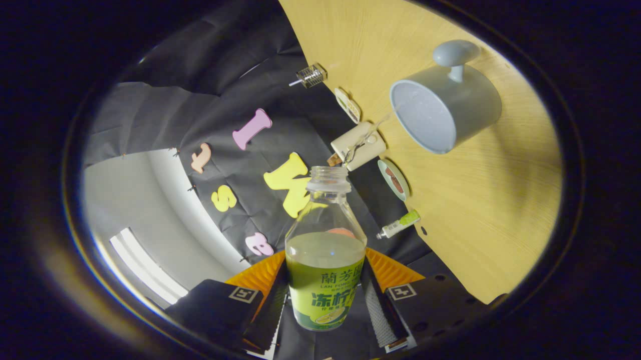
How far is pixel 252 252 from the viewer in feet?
3.694

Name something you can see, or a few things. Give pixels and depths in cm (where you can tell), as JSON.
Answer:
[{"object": "small dish", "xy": [394, 179]}, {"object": "pale box", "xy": [357, 145], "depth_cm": 48.7}, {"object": "green-capped tube", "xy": [398, 224], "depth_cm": 58.9}, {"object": "bottle", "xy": [325, 259], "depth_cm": 8.7}, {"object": "wooden worktop", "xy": [491, 209]}]

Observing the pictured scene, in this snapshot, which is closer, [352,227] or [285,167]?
[352,227]

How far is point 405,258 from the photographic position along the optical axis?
0.830m

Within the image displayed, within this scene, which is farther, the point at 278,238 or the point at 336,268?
the point at 278,238

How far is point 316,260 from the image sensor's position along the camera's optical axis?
0.087 metres

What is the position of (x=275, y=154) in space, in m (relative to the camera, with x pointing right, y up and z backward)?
(-0.279, 0.185, -0.873)

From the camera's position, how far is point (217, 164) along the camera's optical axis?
3.163 feet

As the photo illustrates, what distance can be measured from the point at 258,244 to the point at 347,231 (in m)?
1.225

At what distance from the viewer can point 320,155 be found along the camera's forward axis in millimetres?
826

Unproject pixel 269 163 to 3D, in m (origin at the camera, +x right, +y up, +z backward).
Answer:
(-0.322, 0.130, -0.895)

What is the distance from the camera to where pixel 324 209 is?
0.334ft

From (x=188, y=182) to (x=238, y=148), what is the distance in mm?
796

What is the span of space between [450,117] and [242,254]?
1575 millimetres

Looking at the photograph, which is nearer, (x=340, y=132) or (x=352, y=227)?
(x=352, y=227)

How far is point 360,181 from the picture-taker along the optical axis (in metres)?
0.819

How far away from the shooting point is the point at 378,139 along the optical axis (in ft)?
1.549

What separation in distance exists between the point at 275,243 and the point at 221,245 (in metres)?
0.697
